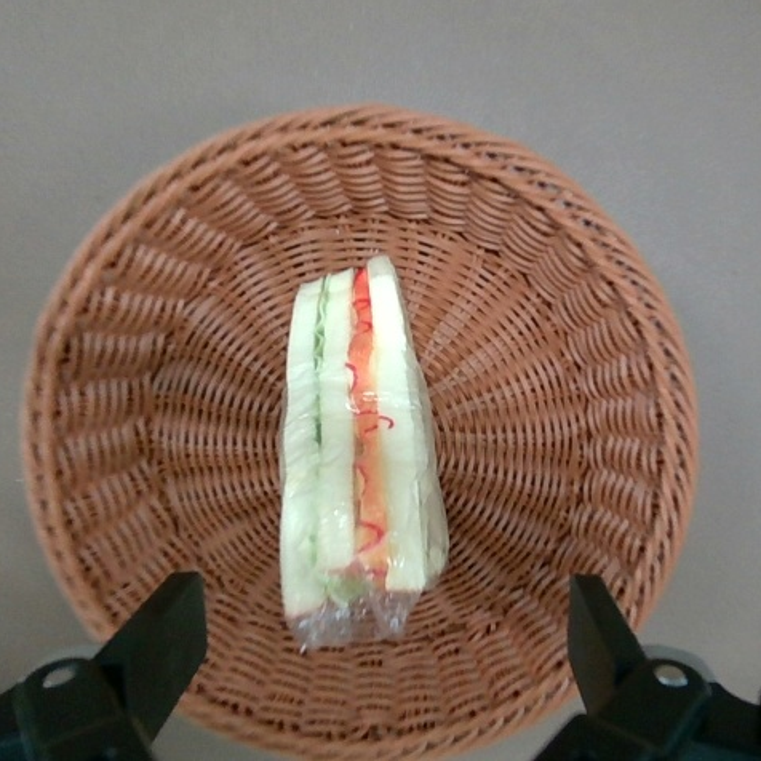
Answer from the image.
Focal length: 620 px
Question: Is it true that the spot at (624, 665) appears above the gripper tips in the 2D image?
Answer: No

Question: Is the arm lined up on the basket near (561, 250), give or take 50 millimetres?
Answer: No

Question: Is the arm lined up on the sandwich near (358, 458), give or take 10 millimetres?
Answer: No

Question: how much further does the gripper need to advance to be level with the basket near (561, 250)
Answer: ~4.7 inches

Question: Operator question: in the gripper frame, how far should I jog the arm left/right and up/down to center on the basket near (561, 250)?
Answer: Right by 2.6 inches, up by 3.6 inches

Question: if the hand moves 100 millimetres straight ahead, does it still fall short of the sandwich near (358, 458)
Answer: No

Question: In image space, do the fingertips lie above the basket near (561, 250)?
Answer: No

